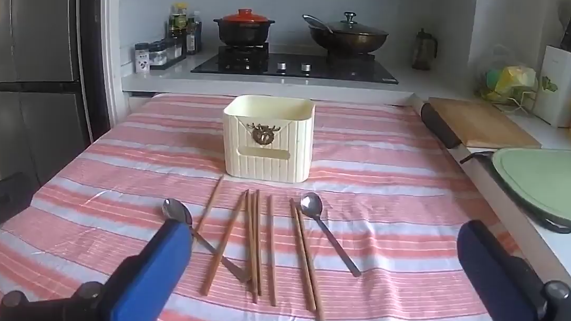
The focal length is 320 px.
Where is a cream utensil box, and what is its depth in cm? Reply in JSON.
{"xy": [269, 133], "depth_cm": 54.3}
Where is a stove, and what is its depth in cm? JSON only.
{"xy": [234, 59], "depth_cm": 121.1}
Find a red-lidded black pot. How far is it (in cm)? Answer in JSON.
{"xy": [245, 28], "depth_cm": 116.5}
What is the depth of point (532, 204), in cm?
41.6
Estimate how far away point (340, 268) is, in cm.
39.5
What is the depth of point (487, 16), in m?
1.01
